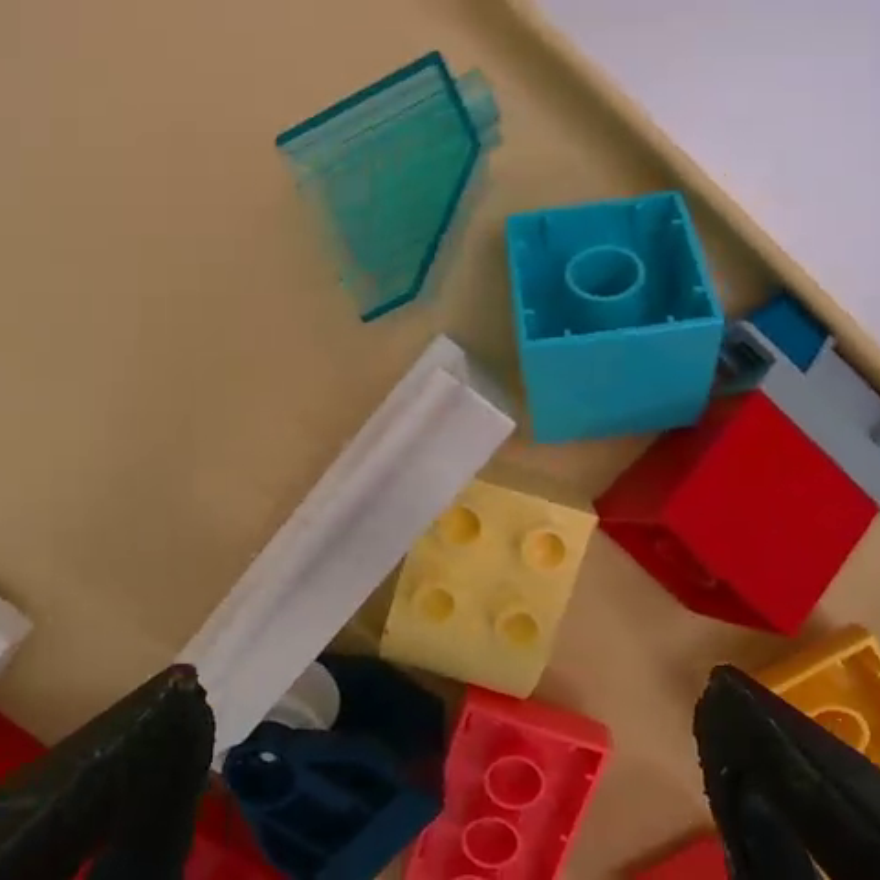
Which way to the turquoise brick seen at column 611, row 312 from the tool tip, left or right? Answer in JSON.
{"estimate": "right"}
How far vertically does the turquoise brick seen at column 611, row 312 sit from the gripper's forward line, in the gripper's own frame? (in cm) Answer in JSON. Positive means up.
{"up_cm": 4.0}
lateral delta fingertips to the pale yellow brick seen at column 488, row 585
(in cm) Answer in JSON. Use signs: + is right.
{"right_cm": 0.7}
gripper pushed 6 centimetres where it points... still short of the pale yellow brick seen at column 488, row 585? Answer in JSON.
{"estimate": false}
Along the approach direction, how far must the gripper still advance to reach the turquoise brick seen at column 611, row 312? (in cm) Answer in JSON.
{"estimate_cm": 4.8}
